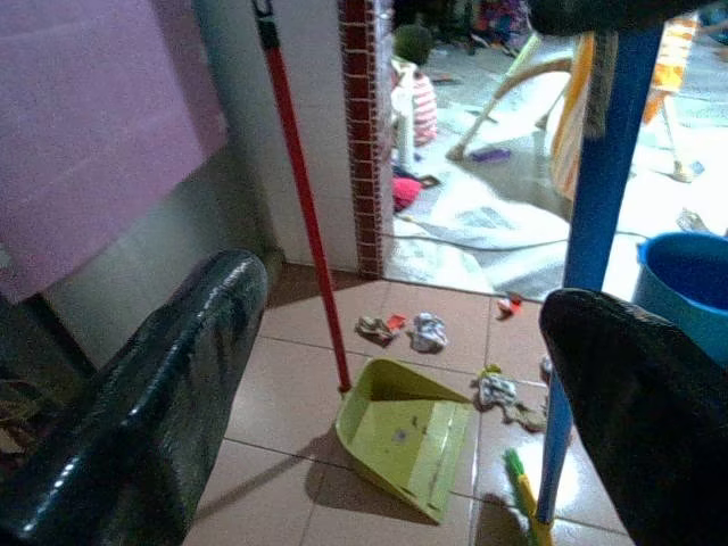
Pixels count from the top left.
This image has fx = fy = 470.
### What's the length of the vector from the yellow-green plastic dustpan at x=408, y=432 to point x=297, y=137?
The distance is about 0.664m.

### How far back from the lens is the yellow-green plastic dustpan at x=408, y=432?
It's 0.984m away.

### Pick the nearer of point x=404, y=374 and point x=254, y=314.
It looks like point x=254, y=314 is nearer.

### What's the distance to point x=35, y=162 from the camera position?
Roughly 0.631m from the viewpoint.

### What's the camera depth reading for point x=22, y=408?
Approximately 0.891m.

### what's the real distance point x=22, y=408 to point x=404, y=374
Close to 0.765m.

